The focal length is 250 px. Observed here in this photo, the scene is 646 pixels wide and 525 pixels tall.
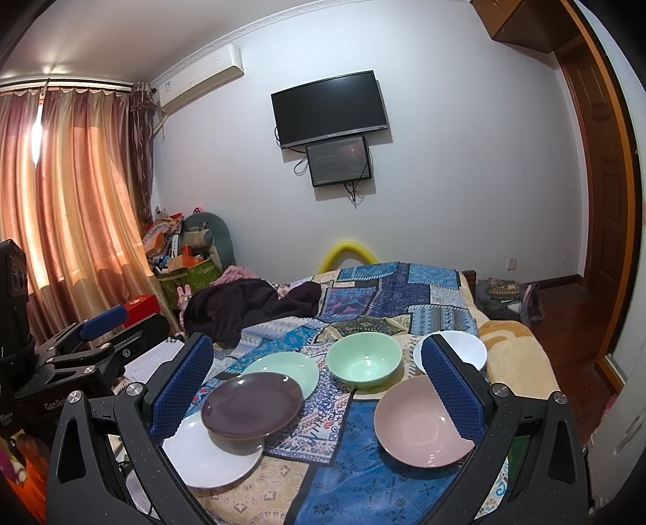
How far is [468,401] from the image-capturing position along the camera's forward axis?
70 mm

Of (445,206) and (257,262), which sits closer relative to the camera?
(445,206)

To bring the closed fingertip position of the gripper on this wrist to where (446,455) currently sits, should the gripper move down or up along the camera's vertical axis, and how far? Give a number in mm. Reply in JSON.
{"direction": "down", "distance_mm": 204}

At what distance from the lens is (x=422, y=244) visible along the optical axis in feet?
5.280

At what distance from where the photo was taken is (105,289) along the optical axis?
1.304 meters

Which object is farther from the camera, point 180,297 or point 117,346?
point 180,297

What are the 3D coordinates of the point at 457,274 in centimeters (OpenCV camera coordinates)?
(54.7, 2.3, 86.0)

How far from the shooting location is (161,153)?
1866 mm

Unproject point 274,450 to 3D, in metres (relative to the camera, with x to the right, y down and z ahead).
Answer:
(-0.067, 0.288, 0.317)

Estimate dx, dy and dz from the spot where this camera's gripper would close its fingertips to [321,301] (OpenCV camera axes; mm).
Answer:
(18, 89, 822)

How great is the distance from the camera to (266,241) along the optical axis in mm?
1893

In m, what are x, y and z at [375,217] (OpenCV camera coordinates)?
(0.398, -0.341, 1.632)

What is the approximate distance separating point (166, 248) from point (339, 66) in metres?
1.869

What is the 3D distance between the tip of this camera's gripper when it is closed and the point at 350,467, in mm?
279

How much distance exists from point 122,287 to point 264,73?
1930 mm

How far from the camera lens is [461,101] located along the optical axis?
3.917 feet

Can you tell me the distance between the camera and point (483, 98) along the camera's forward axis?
1.127m

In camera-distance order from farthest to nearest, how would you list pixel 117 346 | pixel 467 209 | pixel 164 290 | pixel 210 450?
pixel 164 290 > pixel 467 209 > pixel 210 450 > pixel 117 346

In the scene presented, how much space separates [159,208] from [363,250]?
1946mm

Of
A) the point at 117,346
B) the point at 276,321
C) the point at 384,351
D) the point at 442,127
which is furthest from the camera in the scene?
the point at 442,127

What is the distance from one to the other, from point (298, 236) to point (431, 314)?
1304 mm

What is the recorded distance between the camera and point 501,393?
0.208ft

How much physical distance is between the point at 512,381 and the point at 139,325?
0.504 m

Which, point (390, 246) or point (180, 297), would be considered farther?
point (390, 246)

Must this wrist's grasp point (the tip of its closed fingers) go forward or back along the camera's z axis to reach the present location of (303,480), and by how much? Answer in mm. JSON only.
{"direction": "forward", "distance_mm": 123}

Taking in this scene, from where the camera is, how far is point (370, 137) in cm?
145.7

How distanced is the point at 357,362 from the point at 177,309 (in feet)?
5.592
